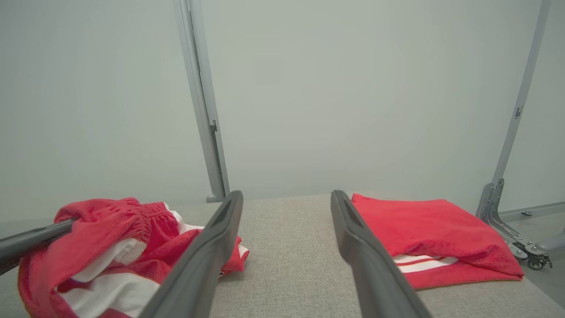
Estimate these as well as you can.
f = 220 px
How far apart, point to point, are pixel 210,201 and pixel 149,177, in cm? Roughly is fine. That's roughly 23 centimetres.
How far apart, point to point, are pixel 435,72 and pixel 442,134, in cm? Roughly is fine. That's roughly 21 centimetres.
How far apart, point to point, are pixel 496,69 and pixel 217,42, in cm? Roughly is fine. That's roughly 88 centimetres.
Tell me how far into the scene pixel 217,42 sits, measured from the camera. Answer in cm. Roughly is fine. It's about 62 centimetres away.
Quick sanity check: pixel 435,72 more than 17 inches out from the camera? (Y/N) Y.
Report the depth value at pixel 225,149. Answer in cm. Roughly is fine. Roughly 74 centimetres from the viewpoint.
